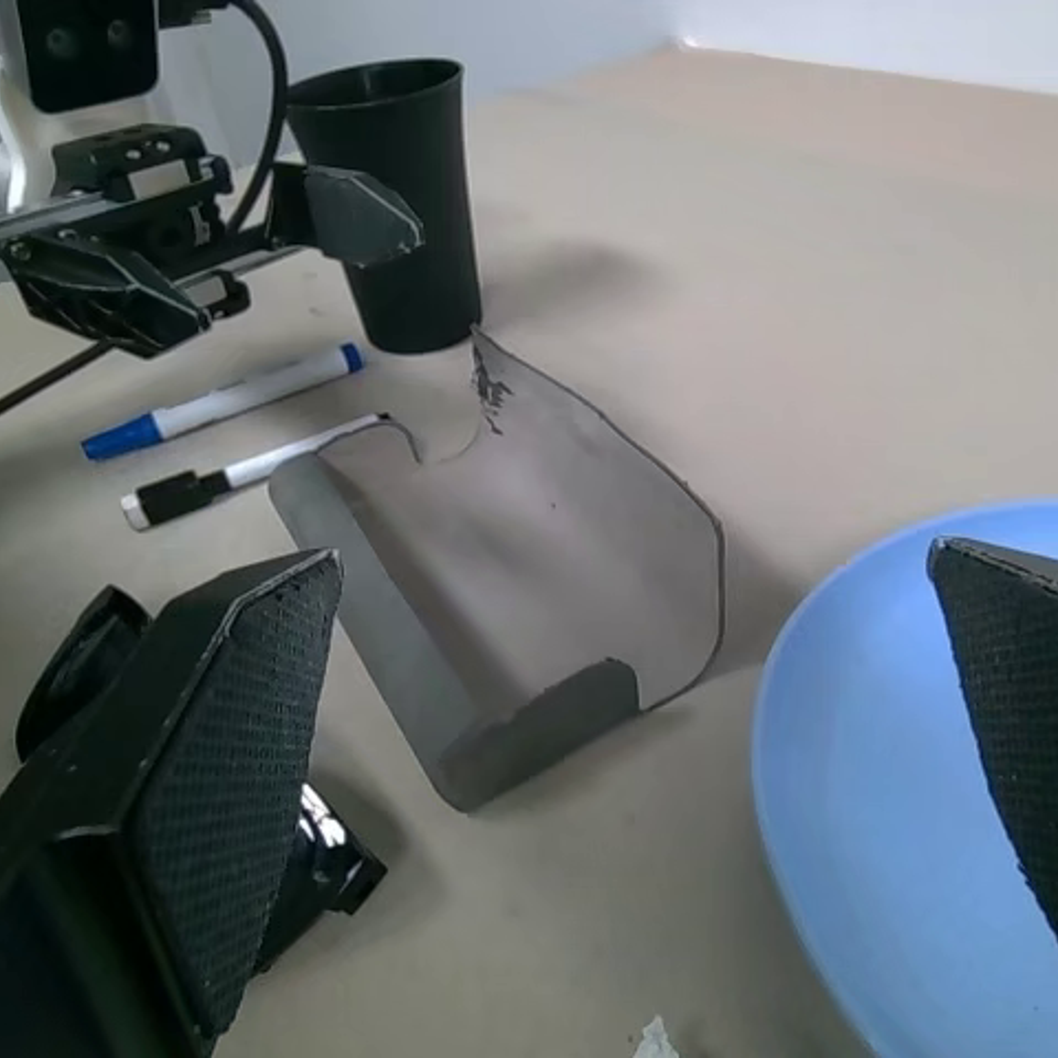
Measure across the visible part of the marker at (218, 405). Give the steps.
Real size ≈ 12.9 cm
Endpoints: (84, 452), (361, 355)
Apparent size = √((361 - 84)² + (452 - 355)²) = 293 px
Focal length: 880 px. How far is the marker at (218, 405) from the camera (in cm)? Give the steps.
Distance = focal length × real size / apparent size = 880 × 12.9 / 293 = 38.7 cm
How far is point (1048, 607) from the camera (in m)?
0.079
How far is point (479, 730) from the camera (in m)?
0.216
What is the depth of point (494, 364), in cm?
33.3
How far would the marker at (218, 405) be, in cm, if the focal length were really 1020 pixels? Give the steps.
Distance = focal length × real size / apparent size = 1020 × 12.9 / 293 = 44.9 cm
